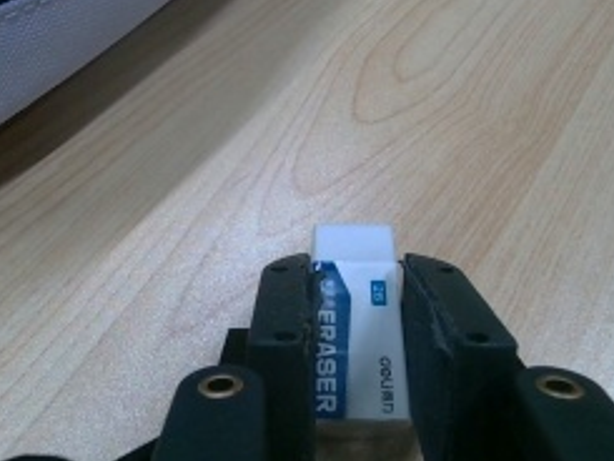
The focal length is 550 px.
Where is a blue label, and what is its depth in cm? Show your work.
Position in the image: (334, 309)
Opposite edges: (333, 264), (333, 417)
Apparent size = 417 − 264 = 153 px
True size ≈ 2.7 cm
Depth = focal length × true size / apparent size = 550 × 2.7 / 153 = 9.7 cm
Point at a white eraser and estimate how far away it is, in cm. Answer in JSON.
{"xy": [359, 362], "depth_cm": 9.2}
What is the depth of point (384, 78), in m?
0.16
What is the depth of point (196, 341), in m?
0.11
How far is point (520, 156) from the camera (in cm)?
14.2
